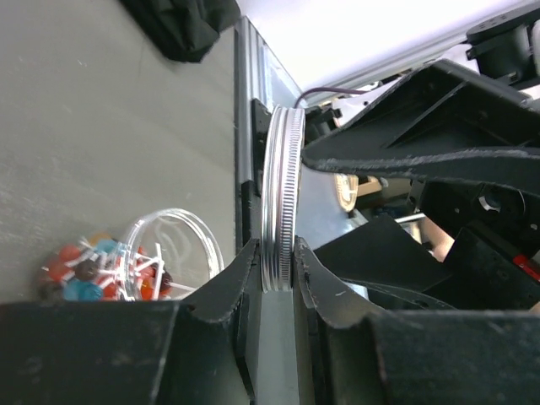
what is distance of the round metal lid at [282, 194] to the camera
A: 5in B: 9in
A
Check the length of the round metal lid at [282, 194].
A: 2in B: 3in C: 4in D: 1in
B
